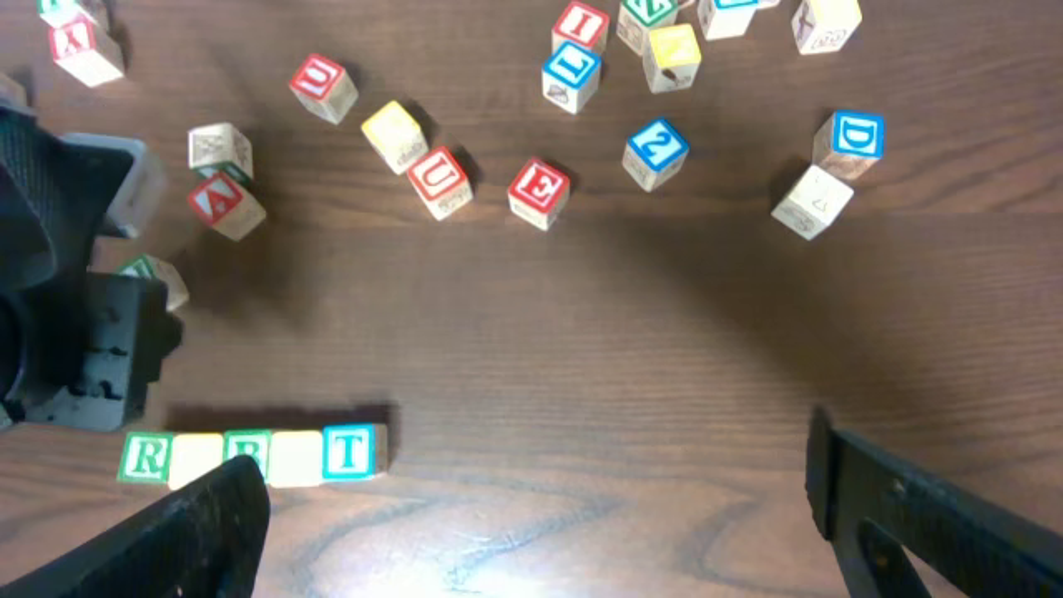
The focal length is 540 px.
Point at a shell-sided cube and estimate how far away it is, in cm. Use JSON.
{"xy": [573, 65], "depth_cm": 36.3}
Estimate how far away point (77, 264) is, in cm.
21.7
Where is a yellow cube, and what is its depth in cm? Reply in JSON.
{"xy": [296, 447], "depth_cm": 31.0}
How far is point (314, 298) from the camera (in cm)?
36.4
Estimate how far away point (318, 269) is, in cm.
36.9
